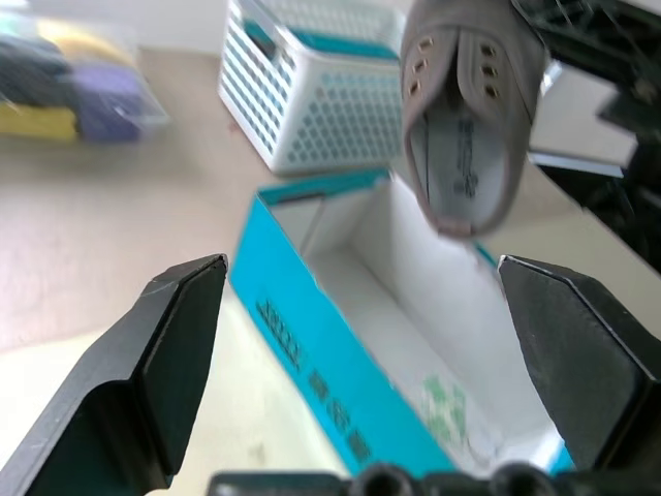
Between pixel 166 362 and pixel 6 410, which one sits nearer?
pixel 166 362

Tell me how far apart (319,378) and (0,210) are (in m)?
0.248

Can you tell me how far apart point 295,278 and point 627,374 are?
0.190 m

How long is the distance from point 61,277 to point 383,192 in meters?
0.238

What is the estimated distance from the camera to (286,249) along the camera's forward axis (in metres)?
0.240

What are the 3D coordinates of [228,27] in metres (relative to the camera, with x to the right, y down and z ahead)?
(-0.106, -0.235, 0.425)

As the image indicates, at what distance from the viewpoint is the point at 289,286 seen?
0.247 m

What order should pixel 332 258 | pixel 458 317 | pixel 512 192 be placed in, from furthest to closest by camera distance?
pixel 332 258
pixel 458 317
pixel 512 192

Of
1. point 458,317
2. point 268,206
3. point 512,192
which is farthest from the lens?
point 458,317

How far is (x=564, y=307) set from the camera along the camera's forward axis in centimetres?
7.8

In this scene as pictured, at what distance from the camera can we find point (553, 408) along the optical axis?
8.2cm

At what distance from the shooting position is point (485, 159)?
0.177 metres

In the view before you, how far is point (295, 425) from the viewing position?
252 mm

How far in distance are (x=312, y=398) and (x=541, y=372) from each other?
19.2 cm

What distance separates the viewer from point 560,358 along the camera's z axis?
3.11 inches

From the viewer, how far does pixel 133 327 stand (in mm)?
68

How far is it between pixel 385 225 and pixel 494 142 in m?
0.169

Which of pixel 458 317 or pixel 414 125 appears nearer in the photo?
pixel 414 125

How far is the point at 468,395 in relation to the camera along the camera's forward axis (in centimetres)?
30.5

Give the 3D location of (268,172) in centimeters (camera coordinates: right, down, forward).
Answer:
(-6.3, -8.0, 41.8)

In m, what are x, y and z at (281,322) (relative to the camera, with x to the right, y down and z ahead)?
(-0.031, 0.048, 0.263)

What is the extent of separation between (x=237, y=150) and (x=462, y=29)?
0.291 meters

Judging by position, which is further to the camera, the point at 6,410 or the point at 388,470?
the point at 6,410
